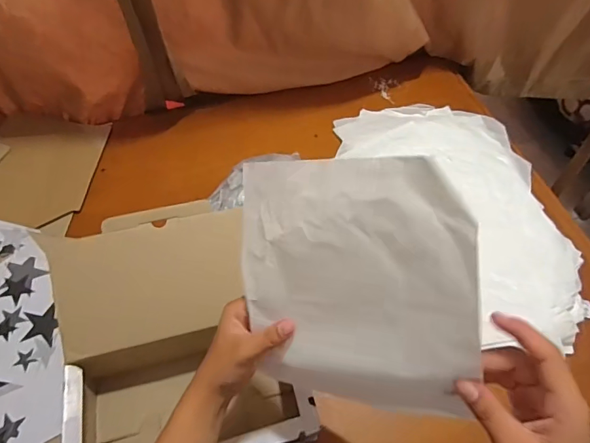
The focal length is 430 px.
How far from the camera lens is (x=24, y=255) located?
0.672 meters

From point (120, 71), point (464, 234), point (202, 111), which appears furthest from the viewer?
point (202, 111)

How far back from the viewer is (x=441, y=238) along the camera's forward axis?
272 millimetres

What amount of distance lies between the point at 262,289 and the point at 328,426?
28.1 centimetres

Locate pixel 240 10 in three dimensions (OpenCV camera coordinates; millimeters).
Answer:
(-97, -376, 768)

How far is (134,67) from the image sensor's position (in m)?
0.778

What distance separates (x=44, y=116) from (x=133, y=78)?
21.2 cm

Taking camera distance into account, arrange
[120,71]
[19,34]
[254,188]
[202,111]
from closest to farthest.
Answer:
[254,188]
[19,34]
[120,71]
[202,111]

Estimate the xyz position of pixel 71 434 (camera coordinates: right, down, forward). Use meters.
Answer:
(-0.252, 0.240, 0.484)

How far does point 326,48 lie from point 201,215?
48.4 centimetres

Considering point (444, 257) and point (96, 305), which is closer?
point (444, 257)

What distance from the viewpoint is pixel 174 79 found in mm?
805

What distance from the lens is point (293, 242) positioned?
0.349 m

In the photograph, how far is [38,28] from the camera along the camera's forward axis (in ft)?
2.157

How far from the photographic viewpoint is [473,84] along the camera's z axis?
1.029 meters

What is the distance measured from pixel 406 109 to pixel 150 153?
51.8 cm

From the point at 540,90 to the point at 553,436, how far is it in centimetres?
101.3

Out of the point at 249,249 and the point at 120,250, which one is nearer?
the point at 249,249

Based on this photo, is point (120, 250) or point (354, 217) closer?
point (354, 217)

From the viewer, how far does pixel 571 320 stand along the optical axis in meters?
0.636

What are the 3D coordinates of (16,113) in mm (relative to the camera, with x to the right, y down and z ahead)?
(-555, -216, 856)

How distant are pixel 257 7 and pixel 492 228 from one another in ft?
1.832

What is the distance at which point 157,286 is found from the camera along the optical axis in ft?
1.801
